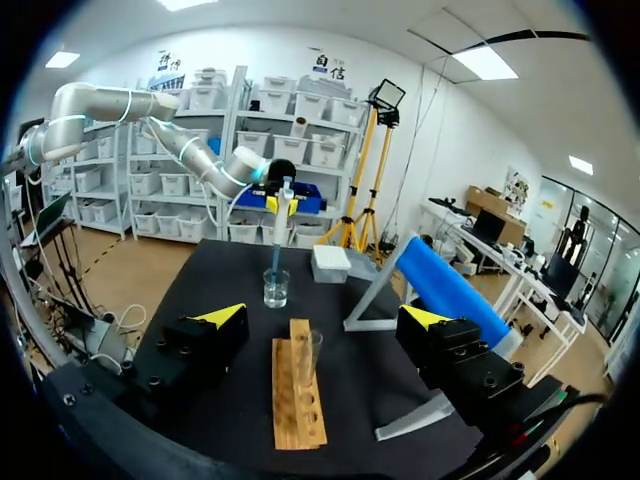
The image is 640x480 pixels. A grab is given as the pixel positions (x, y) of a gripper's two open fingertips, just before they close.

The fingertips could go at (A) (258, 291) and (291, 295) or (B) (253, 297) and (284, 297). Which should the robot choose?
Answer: A

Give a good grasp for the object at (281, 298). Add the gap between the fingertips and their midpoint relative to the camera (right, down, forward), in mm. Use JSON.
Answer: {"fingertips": [[258, 289], [291, 293]], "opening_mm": 82, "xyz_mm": [-119, 139, 487]}

